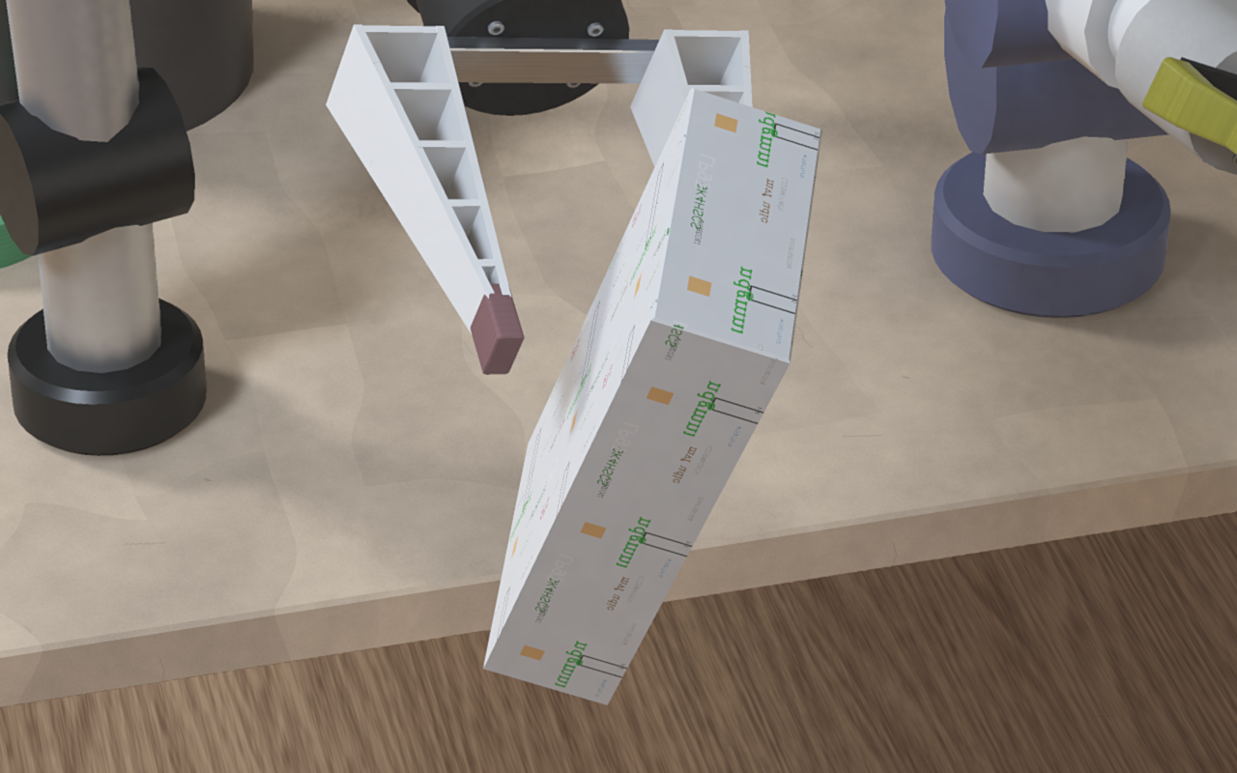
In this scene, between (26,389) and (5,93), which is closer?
(26,389)

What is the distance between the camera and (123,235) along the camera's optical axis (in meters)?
1.53

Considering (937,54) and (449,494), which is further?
(937,54)

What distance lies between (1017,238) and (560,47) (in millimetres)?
560

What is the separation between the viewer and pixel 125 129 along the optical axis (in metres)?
1.51

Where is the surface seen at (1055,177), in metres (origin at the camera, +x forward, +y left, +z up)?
(1.649, -0.202, 0.097)

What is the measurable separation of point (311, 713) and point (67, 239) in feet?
2.98

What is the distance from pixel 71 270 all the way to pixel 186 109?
27.0 cm

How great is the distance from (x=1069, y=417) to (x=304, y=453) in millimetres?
343

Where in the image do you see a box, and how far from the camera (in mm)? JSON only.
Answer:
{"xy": [656, 395], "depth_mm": 995}

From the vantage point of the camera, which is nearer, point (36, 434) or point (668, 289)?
point (668, 289)

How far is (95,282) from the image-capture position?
5.055 ft

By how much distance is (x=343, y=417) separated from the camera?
1.60 metres

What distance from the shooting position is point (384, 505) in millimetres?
1549

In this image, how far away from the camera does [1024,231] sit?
1.67 meters

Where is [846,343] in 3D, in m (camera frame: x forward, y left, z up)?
(1.652, -0.105, 0.020)

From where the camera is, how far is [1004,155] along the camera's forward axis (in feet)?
5.44

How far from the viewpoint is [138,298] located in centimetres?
155.7
